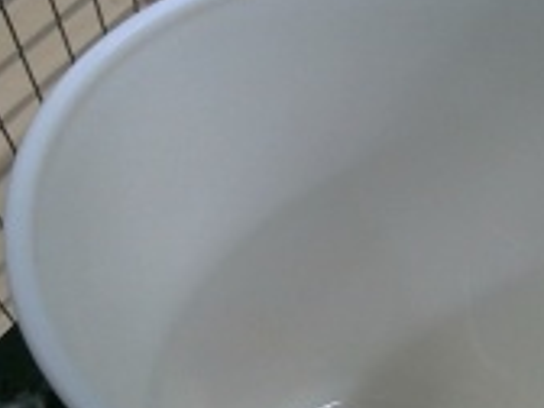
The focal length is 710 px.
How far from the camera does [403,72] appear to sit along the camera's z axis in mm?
83

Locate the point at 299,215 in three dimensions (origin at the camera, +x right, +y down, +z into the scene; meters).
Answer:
(0.004, 0.002, 0.094)

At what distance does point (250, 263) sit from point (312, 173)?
15 mm

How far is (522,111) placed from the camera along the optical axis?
80mm

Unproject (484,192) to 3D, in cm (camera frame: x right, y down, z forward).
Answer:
(2.7, -0.1, 8.9)

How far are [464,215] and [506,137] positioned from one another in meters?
0.013

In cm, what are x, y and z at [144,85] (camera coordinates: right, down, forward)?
(-1.2, -1.1, 7.1)

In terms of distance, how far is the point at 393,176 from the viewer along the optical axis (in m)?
0.092

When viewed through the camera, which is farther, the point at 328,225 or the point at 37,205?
the point at 328,225

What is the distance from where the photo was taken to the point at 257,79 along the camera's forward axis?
3.15 inches

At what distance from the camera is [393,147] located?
0.089 metres

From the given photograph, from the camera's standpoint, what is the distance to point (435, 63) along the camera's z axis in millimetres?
81

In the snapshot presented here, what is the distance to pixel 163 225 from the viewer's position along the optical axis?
0.079m

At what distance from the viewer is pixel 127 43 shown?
0.068 metres

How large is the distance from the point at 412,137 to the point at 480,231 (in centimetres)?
1.6

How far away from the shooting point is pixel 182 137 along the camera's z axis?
0.077m

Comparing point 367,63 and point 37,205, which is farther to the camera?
point 367,63

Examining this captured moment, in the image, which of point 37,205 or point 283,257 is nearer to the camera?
point 37,205

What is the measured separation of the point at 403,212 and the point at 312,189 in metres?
0.013
